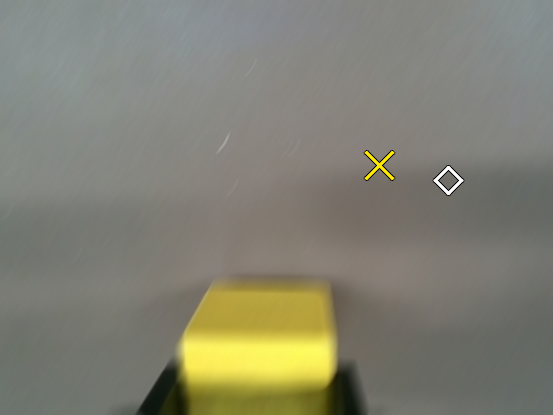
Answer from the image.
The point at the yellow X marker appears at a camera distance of 7.1 inches.
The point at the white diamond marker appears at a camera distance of 7.1 inches.
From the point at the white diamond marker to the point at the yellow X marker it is 1.1 inches.
